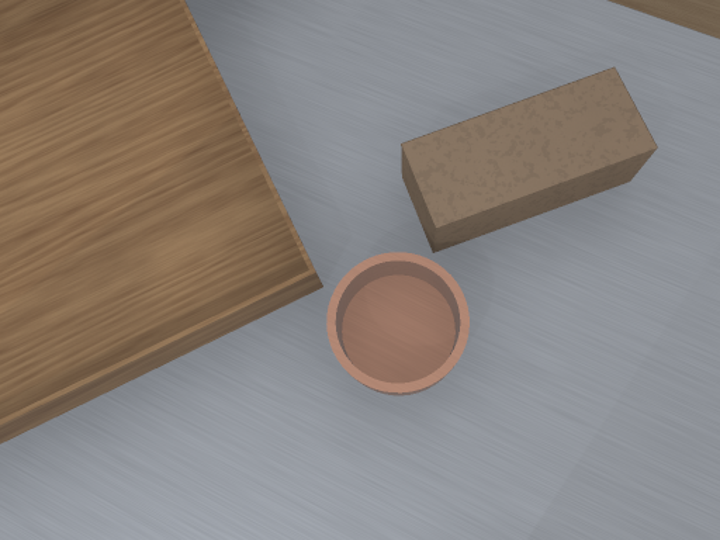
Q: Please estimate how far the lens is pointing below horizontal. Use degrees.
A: 74
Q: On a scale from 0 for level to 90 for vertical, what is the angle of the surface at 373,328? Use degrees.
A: 0
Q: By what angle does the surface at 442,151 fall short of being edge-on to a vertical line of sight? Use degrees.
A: 90
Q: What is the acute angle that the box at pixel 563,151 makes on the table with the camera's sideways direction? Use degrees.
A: 20
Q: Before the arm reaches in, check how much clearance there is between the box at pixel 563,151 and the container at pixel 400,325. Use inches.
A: 0.4
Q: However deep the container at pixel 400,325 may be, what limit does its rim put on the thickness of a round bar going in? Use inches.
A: 2.0
